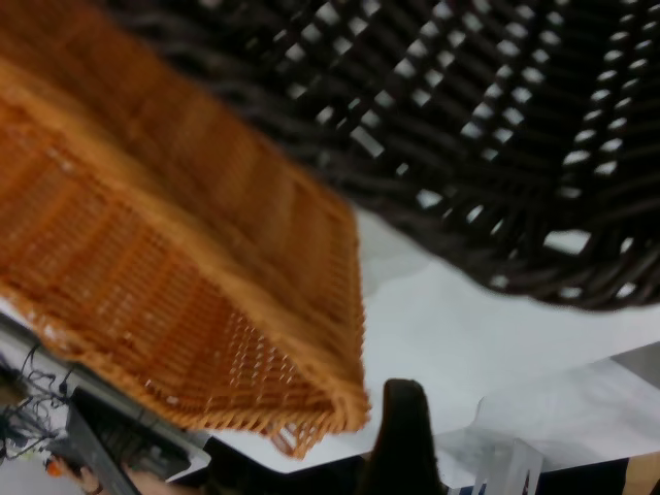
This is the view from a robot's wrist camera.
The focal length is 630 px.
viewer distance to the surface at x=373, y=283 (centimetres)	38.4
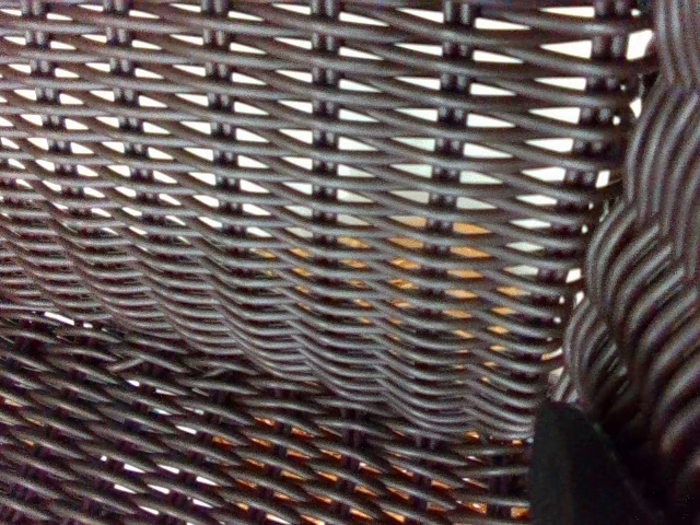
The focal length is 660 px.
viewer distance to the surface at x=596, y=487 (centimetres)	9.4
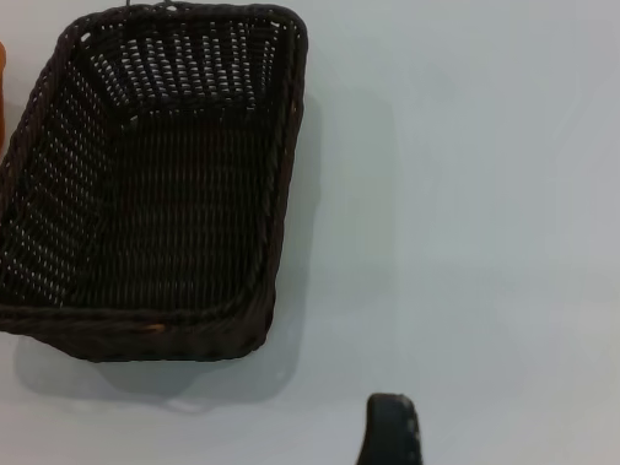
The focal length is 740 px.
viewer distance to the surface at x=161, y=142 (centimetres)	62.5
